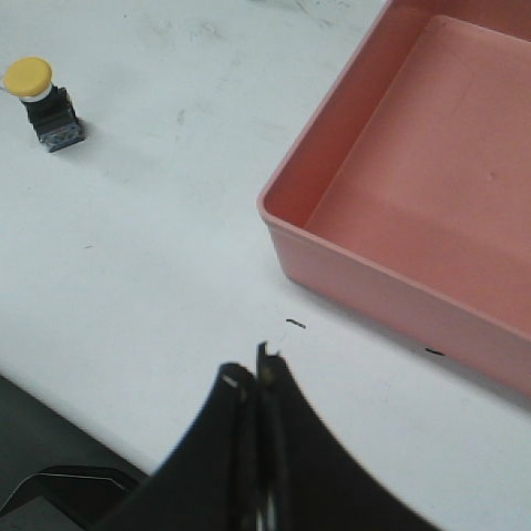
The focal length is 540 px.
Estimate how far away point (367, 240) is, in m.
0.415
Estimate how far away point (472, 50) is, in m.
0.486
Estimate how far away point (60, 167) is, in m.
0.476
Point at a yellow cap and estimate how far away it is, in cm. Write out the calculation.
Position in the image: (29, 77)
Edge pixels: (3, 77), (51, 77)
Size in the image = 51 - 3 = 48 px
Physical size ~ 3.8 cm
Distance = focal length * physical size / size in the image = 540 * 3.8 / 48 = 42.8 cm
